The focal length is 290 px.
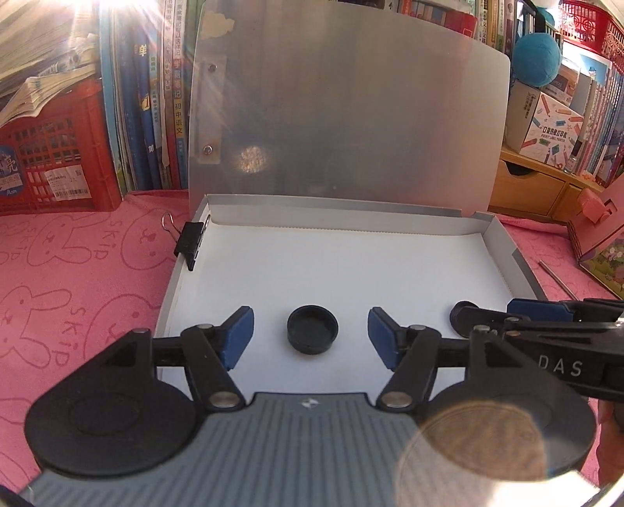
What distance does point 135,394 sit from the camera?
0.054 m

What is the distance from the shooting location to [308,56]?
220mm

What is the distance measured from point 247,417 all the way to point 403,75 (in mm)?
284

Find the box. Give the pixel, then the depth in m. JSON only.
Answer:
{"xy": [351, 273], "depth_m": 0.237}

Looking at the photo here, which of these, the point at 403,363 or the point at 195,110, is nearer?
the point at 403,363

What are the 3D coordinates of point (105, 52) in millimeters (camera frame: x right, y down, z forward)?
(-184, -173, 168)

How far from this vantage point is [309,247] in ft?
0.824

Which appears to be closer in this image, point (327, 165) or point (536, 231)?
point (327, 165)

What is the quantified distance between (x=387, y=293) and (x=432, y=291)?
0.140 feet

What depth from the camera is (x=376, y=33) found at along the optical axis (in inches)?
8.33

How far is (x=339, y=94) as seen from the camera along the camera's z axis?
24.0 cm

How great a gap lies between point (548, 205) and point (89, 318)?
0.590 meters

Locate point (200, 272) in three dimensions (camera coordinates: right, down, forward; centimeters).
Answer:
(-8.5, 2.1, 21.1)

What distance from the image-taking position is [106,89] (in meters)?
0.191

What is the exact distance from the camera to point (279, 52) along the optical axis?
0.214m

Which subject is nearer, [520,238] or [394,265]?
[394,265]

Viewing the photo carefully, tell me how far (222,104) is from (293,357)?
0.690 ft

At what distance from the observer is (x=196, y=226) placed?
20.6 cm
